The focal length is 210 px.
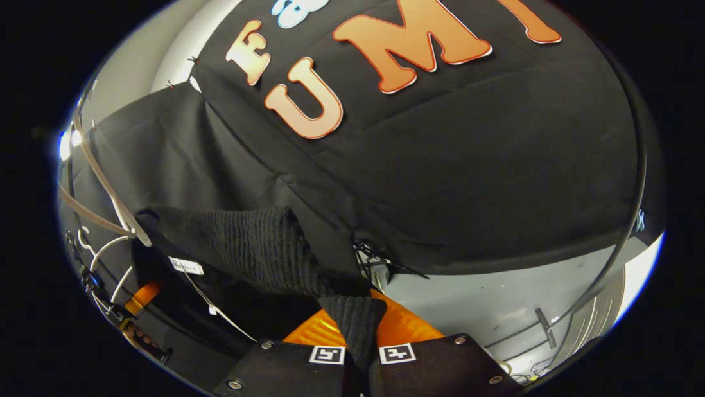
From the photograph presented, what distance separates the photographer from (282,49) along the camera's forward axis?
51.4 centimetres

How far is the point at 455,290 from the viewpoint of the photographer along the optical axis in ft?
3.209

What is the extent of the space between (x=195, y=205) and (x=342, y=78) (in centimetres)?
101.3

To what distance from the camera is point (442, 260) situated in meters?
0.999

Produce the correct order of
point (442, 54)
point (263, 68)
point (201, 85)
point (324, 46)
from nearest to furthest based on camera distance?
point (442, 54), point (324, 46), point (263, 68), point (201, 85)

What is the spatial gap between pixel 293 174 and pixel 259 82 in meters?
0.508

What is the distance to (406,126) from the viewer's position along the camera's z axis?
583 millimetres

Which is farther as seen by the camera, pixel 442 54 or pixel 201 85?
pixel 201 85

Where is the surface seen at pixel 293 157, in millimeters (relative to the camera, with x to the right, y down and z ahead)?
(-271, -213, 889)

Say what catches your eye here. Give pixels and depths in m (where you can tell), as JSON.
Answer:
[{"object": "thin dark rail", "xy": [626, 232]}, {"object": "grey floor", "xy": [496, 299], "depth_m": 0.765}]

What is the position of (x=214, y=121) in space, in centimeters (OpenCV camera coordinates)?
(-77.4, -48.0, 88.1)

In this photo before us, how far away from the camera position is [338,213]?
103.7cm

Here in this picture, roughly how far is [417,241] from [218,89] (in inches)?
54.39

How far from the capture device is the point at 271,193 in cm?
91.9

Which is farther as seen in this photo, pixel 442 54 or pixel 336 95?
pixel 336 95

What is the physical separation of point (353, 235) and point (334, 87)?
2.762 ft

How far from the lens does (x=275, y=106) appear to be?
71.9 centimetres

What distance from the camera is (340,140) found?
0.723 meters
